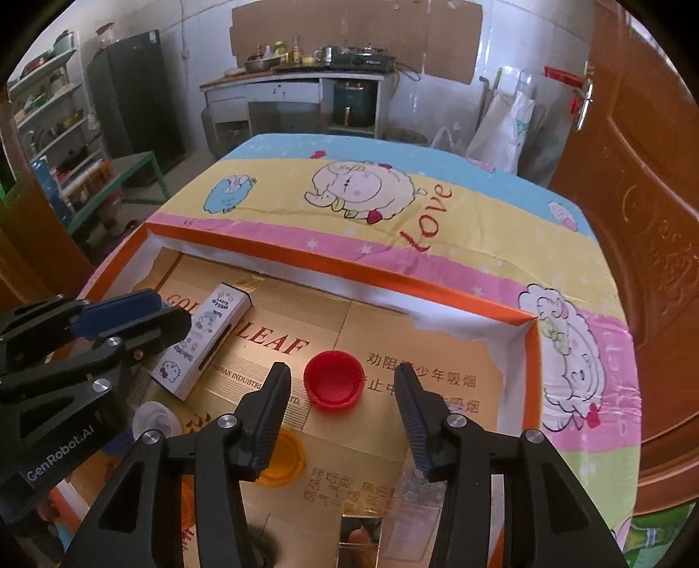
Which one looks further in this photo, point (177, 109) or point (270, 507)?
point (177, 109)

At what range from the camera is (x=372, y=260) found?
194 millimetres

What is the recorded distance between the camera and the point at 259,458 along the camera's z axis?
0.07m

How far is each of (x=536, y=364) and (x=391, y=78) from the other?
163.7 cm

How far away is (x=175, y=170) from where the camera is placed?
6.211 feet

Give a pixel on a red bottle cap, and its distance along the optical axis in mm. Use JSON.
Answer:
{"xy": [334, 379], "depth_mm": 135}

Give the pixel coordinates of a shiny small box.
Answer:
(361, 533)

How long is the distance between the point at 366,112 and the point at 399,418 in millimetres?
1617

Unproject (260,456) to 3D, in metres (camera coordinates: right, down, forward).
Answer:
(-0.026, 0.048, 0.069)

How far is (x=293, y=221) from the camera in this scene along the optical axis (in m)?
0.22

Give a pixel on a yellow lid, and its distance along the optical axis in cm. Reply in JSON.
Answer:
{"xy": [282, 459], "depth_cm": 11.0}

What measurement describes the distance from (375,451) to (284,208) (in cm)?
21.0

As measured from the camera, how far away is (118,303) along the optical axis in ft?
0.35

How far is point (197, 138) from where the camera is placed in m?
2.01

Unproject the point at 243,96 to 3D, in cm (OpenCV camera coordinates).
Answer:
(-62.8, -126.3, 123.8)

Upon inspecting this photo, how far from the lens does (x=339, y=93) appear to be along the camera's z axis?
1.22m

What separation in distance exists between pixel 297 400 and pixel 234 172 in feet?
0.93

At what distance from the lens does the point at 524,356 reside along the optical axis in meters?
0.12

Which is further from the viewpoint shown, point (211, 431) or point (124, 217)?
point (124, 217)

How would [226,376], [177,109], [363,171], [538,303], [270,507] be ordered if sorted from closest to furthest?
[270,507], [226,376], [538,303], [363,171], [177,109]
